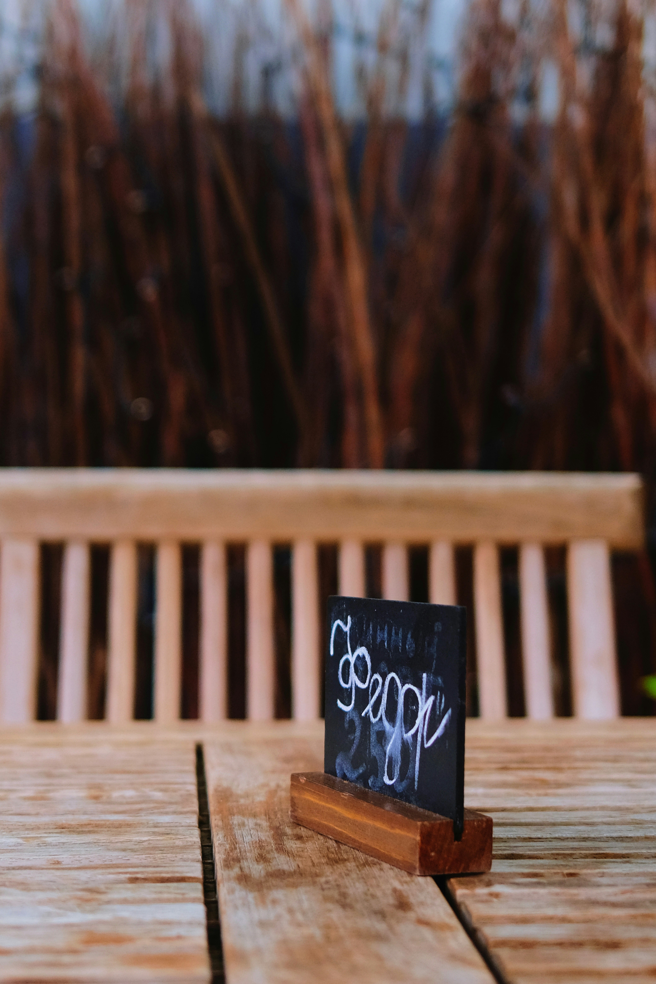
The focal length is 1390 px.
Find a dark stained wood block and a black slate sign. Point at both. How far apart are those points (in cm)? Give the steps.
Dark stained wood block: pixel (389, 826), depth ≈ 62.1 cm
Black slate sign: pixel (398, 700), depth ≈ 64.8 cm
Gap in the image plane ≈ 5.3 cm
Depth gap = 64.8 - 62.1 = 2.7 cm
Straight-line distance = √(gap in the image plane² + depth gap²) = √(5.3² + 2.7²) = 5.9 cm
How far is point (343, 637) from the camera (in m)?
0.700
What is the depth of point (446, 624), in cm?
61.5
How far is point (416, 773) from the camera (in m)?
0.632
